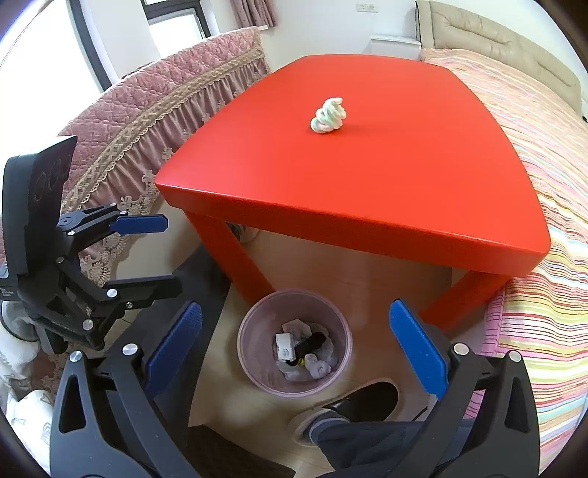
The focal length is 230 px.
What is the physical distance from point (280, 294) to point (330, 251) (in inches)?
12.18

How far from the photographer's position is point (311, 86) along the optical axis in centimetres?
37.6

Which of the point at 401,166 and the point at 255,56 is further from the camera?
the point at 255,56

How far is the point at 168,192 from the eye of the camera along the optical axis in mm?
270

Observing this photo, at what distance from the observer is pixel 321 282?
0.651 meters

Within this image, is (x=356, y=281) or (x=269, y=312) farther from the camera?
(x=356, y=281)

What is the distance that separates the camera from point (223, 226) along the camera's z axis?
15.69 inches

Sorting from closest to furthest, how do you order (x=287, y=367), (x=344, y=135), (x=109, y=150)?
(x=344, y=135)
(x=109, y=150)
(x=287, y=367)

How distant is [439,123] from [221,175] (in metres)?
0.306

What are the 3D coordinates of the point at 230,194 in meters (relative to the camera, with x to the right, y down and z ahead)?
(-0.065, -0.045, 0.221)

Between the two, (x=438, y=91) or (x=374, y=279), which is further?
(x=374, y=279)

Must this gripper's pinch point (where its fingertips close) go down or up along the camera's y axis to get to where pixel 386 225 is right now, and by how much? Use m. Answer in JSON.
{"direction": "up", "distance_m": 0.047}

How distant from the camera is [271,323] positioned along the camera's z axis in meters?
0.499

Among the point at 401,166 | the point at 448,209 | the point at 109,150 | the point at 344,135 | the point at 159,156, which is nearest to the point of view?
the point at 448,209

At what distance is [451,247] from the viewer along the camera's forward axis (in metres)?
0.158

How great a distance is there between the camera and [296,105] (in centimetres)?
32.6

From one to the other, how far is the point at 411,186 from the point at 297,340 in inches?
18.68

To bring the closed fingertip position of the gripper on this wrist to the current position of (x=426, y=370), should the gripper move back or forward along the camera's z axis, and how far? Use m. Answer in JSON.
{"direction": "back", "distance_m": 0.064}

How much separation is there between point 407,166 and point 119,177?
50.8cm

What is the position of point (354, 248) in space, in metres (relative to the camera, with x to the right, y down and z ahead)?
(0.056, 0.009, 0.207)

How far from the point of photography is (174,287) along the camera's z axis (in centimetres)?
13.7

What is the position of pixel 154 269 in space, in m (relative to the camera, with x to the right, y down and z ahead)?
(-0.367, 0.079, 0.511)

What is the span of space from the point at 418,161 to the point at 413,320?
7.29 inches

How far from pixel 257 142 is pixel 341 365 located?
364 mm

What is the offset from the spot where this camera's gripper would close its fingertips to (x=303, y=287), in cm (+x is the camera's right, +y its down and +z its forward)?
(2.8, 10.4, 52.4)

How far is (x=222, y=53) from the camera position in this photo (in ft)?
1.574

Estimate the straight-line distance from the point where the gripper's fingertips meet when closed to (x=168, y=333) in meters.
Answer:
0.075
